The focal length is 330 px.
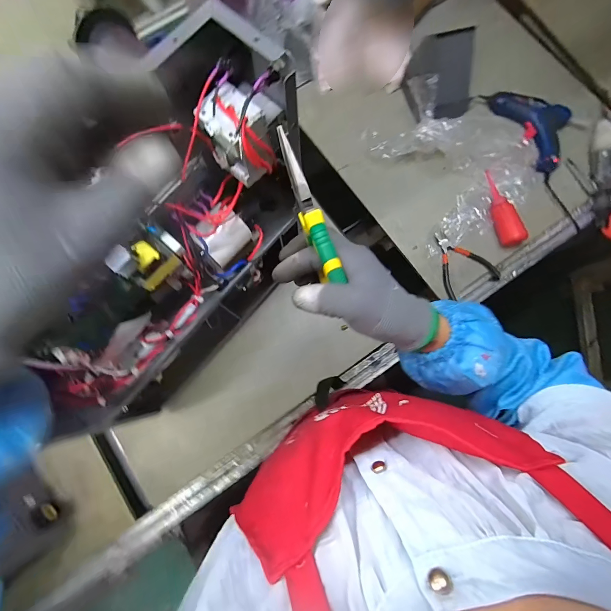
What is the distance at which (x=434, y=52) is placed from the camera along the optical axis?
0.692 metres

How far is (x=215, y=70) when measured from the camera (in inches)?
11.49

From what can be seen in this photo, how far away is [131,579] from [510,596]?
68.6 cm

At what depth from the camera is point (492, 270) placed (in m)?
0.697

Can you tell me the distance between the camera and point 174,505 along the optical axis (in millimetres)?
624

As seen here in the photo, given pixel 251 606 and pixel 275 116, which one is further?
pixel 275 116

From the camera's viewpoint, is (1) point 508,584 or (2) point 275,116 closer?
(1) point 508,584

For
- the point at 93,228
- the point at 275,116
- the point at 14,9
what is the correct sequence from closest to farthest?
the point at 93,228 < the point at 275,116 < the point at 14,9

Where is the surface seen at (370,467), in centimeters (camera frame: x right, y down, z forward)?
(4.6, 11.5, 23.3)

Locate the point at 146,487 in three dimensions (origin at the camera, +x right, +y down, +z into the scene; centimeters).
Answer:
(-31.0, 35.4, 64.1)

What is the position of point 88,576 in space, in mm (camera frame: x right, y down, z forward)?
(-384, 479, 581)

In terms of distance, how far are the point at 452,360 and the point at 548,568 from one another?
6.85 inches

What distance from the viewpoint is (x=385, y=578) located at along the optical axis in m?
0.166

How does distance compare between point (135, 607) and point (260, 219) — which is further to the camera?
point (135, 607)

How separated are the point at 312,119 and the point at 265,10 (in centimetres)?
21.9

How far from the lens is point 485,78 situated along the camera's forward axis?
3.100 feet

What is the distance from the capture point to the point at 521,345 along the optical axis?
330 millimetres

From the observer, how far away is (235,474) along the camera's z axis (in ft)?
2.057

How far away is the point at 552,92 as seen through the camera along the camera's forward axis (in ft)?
2.760

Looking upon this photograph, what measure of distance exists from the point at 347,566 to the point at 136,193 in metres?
0.222

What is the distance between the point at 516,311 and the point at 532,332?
112 millimetres

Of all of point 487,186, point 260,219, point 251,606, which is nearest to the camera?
point 251,606

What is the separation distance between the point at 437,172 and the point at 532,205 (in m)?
0.222
